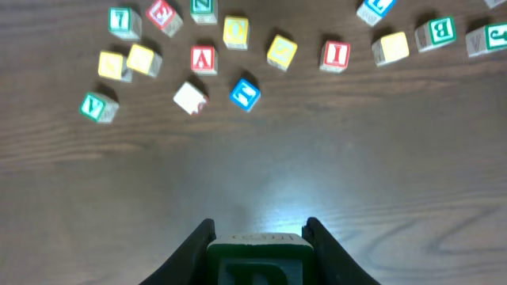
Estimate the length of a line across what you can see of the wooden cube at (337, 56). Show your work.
Physical span ≈ 3.2 cm
Edge pixels: (322, 55), (347, 58)
Span in the image = sqrt((347 - 322)^2 + (58 - 55)^2) = 25 px
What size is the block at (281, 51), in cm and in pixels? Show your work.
Physical span ≈ 3.5 cm
Edge pixels: (275, 65), (288, 39)
Span in the image = sqrt((288 - 275)^2 + (65 - 39)^2) = 29 px
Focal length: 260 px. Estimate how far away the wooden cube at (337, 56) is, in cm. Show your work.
Distance = focal length * physical span / span in the image = 260 * 3.2 / 25 = 33.3 cm
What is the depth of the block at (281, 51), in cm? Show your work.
Distance = focal length * physical span / span in the image = 260 * 3.5 / 29 = 31.4 cm
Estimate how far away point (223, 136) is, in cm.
36.4
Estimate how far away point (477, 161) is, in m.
0.352
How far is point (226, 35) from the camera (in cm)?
32.3
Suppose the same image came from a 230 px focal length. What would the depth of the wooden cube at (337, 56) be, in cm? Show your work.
Distance = focal length * physical span / span in the image = 230 * 3.2 / 25 = 29.4 cm
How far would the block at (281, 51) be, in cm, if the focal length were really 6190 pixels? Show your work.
Distance = focal length * physical span / span in the image = 6190 * 3.5 / 29 = 747.1 cm
